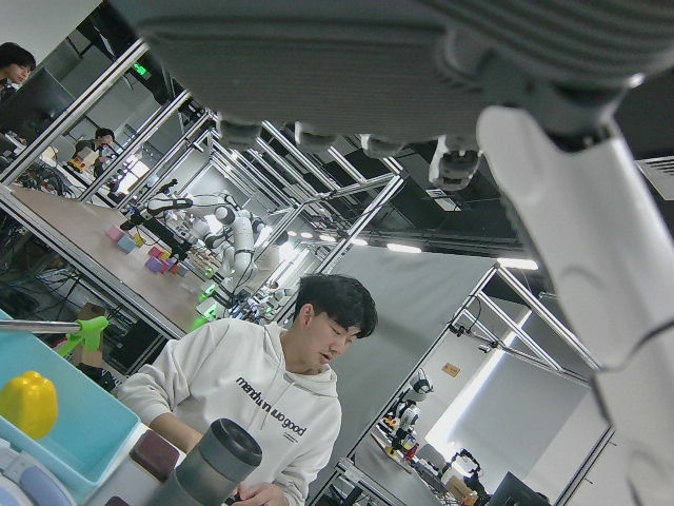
| the spot at (560, 234) range from camera | 137 mm |
| est. distance the spot at (510, 92) to the spot at (622, 448) | 114 mm |
| farther from lens, the spot at (207, 387) or the spot at (256, 450) | the spot at (207, 387) |
| the spot at (270, 35) z distance from camera | 127 mm |
